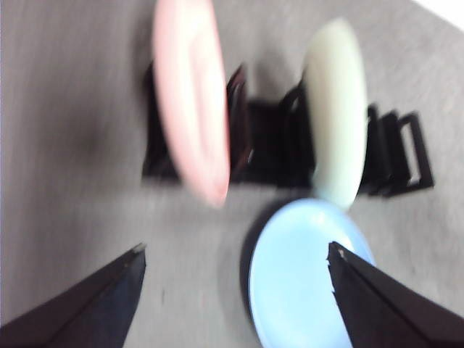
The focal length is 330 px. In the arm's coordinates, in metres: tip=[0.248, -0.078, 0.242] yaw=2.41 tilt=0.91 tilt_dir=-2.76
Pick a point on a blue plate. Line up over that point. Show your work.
Blue plate: pixel (295, 313)
Going straight down, the gripper lands at: (120, 297)
Error right in the image ≈ 0.198 m
Error up in the image ≈ -0.012 m
Image right, in the arm's axes = (cos(yaw), sin(yaw)) = (cos(2.41), sin(2.41)) = (-0.744, 0.668)
Image up, in the arm's axes = (-sin(yaw), cos(yaw)) = (-0.668, -0.744)
Move = error right × image right + error up × image up = 0.198 × (-0.744, 0.668) + (-0.012) × (-0.668, -0.744) = (-0.139, 0.141) m
New position = tip + move = (0.248, -0.078) + (-0.139, 0.141) = (0.109, 0.063) m
Distance to move = √((-0.139)² + 0.141²) = 0.198 m
Lined up before the move (within 0.02 m)? 0.198 ≥ 0.02, so no
